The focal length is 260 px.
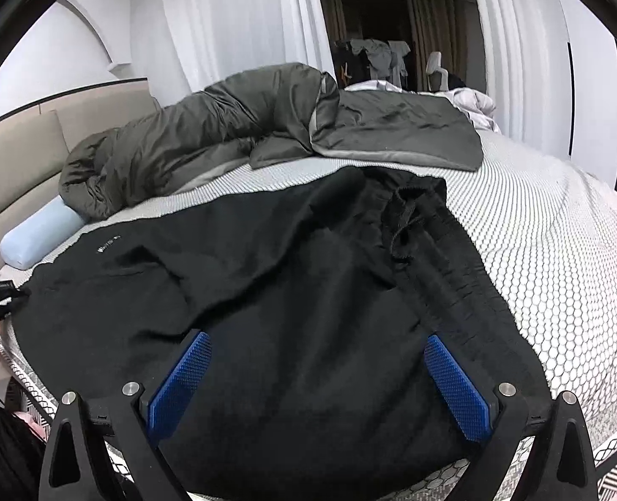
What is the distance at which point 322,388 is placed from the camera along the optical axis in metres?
0.13

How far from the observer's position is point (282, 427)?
11.5 centimetres

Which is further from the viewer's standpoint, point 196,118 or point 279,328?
point 196,118

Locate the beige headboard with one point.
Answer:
[10, 161]

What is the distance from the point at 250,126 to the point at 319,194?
645 mm

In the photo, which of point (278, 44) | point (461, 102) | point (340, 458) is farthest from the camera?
point (278, 44)

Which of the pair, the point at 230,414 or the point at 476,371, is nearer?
the point at 476,371

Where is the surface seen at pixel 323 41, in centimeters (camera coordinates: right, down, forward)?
(9.1, -140.2, 132.8)

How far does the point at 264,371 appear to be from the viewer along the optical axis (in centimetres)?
14.7

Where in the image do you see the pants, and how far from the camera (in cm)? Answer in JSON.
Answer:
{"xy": [263, 275], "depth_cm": 22.0}

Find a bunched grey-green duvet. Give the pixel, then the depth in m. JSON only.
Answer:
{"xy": [221, 127], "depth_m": 0.746}

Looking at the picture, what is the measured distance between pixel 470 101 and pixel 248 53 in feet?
4.90

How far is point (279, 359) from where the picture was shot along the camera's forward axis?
0.15m

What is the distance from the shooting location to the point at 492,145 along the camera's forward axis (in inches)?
24.43

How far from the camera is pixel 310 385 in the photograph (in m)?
0.13

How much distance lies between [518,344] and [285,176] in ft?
1.84

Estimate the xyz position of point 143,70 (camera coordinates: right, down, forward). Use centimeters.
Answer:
(-136.3, -149.6, 143.6)

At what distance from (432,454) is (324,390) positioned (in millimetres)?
70

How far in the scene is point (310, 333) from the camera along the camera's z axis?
0.17 meters

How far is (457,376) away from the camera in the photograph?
7.4 cm
